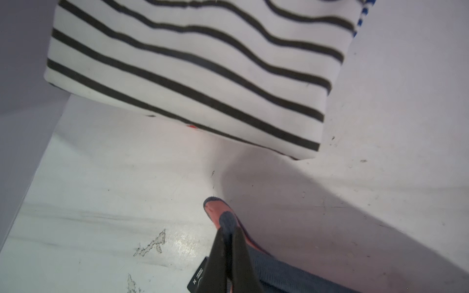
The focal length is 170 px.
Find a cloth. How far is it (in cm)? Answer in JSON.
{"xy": [232, 67], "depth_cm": 10.0}
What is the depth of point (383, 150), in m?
0.161
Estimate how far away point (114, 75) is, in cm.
10.7
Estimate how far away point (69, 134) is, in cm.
20.4
